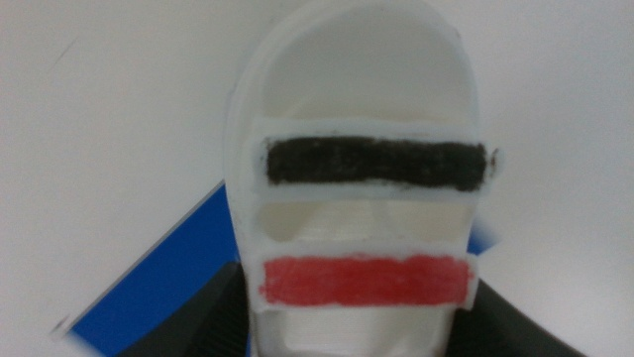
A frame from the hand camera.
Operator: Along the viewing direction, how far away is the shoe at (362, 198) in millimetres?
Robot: 88 millimeters.
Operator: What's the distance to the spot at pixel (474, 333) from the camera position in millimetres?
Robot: 93 millimeters.
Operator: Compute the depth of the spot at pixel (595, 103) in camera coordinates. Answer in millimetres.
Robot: 180 millimeters.
